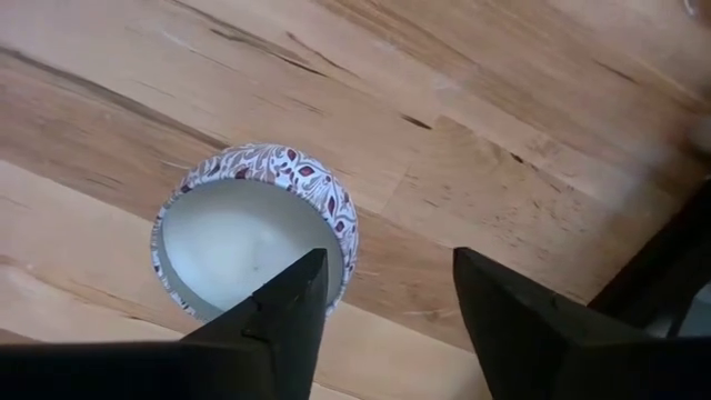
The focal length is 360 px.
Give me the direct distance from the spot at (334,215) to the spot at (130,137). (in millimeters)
86 mm.
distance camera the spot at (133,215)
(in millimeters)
144 mm.
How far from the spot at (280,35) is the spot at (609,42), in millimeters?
107 mm.
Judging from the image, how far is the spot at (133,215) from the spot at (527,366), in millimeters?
147 mm.
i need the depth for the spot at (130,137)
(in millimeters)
131 mm.
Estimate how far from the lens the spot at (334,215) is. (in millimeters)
104 mm.
